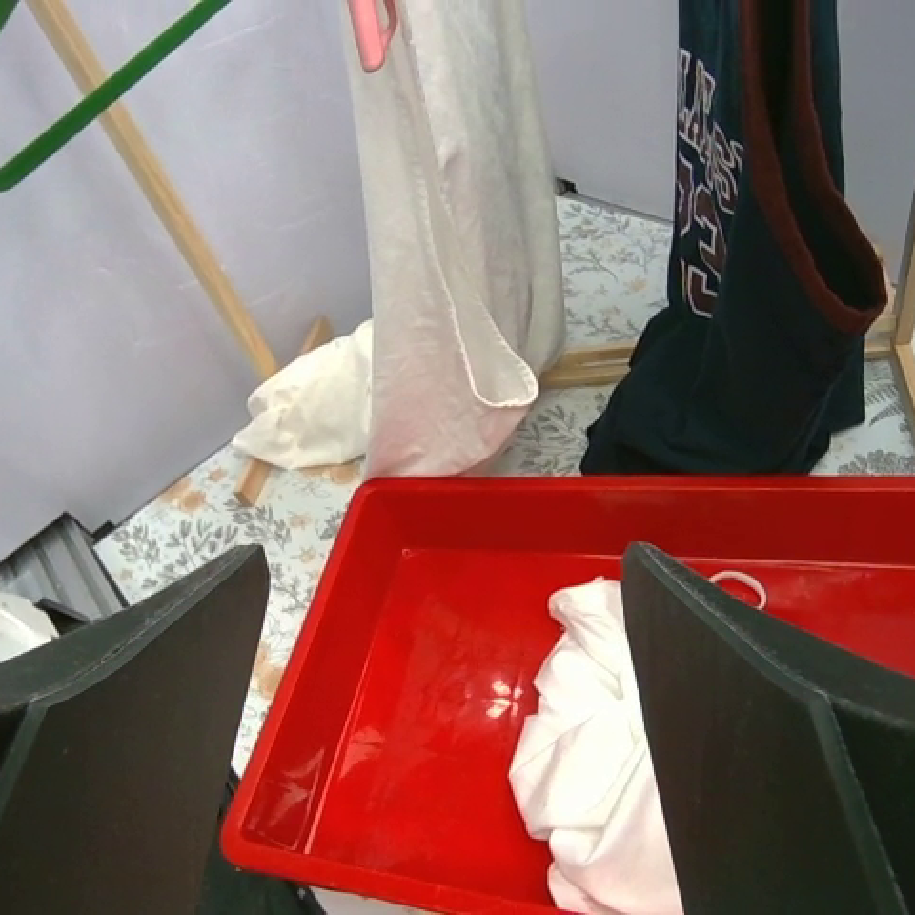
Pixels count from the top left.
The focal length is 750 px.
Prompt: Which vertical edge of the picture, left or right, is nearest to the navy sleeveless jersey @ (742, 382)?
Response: right

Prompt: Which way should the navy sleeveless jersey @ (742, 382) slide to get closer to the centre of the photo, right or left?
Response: left

